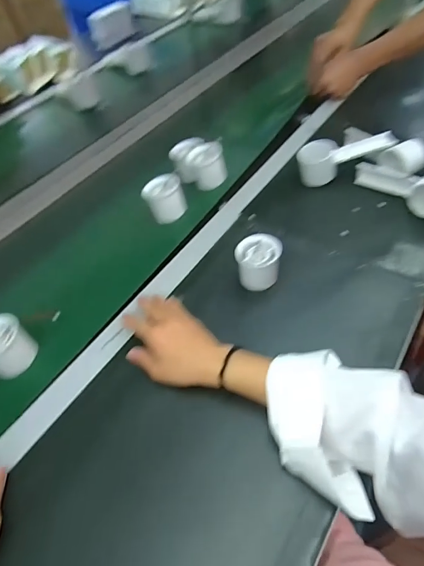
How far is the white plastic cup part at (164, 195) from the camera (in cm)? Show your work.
Opposite edges: (154, 177), (179, 218)
Physical size ≈ 7.9 cm
Size in pixels = √((179 − 154)² + (218 − 177)²) = 48 px
Focal length ≈ 380 px
Distance = focal length × physical size / size in pixels = 380 × 7.9 / 48 = 62.5 cm
